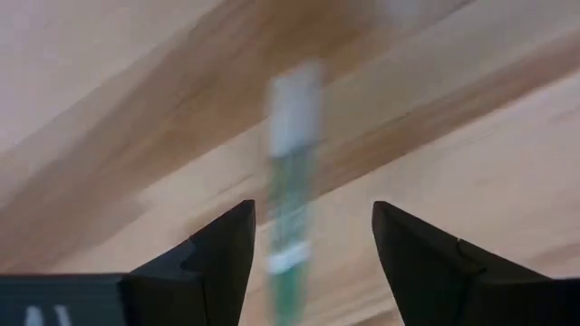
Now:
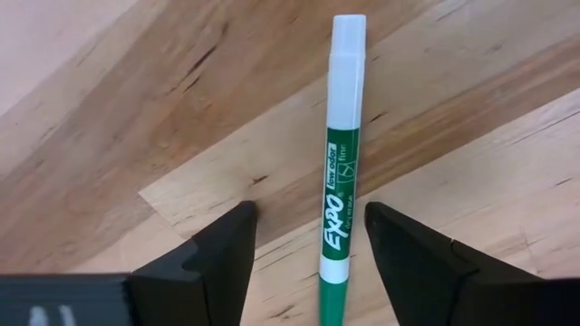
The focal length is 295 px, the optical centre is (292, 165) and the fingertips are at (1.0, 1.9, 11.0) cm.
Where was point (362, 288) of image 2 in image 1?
[321, 268]
